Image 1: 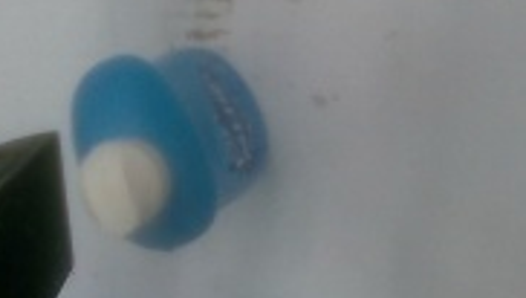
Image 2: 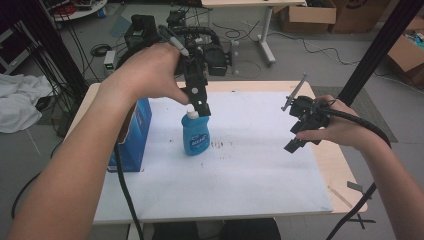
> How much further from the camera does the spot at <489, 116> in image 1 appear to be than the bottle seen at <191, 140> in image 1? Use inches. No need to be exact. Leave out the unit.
5
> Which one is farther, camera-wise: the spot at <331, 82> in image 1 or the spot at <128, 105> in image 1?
spot at <331, 82> in image 1
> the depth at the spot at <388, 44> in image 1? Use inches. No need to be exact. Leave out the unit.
15
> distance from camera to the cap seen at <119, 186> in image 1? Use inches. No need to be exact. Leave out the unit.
9
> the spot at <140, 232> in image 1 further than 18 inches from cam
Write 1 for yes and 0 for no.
0
